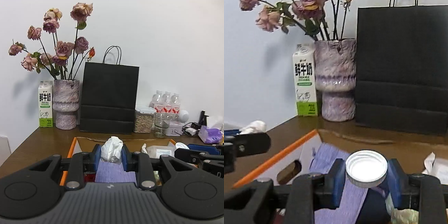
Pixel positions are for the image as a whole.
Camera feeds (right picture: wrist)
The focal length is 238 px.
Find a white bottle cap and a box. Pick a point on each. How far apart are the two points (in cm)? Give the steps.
White bottle cap: at (366, 167), depth ≈ 14.3 cm
Box: at (289, 152), depth ≈ 38.2 cm
Offset across the image ≈ 13.5 cm
Depth offset = 38.2 - 14.3 = 23.9 cm
Distance = √(offset across the image² + depth offset²) = √(13.5² + 23.9²) = 27.4 cm
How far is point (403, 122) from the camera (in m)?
0.626
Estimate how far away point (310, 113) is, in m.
0.763
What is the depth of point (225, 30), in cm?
96.5
